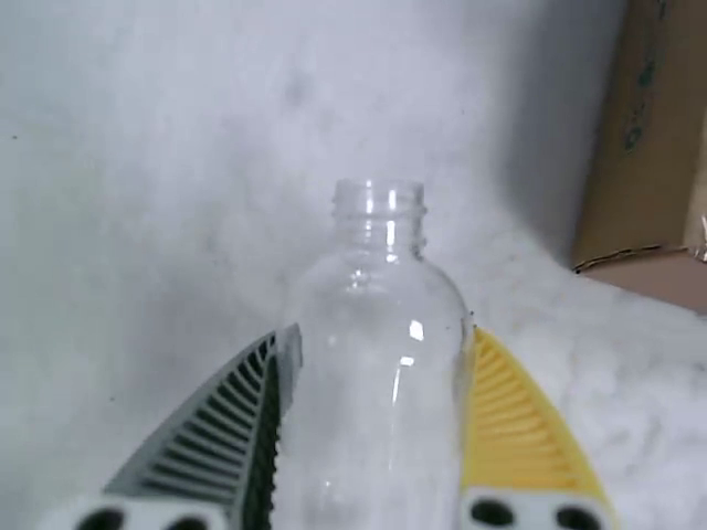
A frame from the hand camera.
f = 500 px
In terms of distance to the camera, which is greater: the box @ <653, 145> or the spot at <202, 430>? The box @ <653, 145>.
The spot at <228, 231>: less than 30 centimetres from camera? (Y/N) Y.
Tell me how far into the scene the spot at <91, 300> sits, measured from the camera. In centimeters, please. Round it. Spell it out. Sixteen centimetres.
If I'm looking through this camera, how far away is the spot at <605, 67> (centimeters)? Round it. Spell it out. Eighteen centimetres.
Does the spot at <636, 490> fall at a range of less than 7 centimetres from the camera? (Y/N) N.
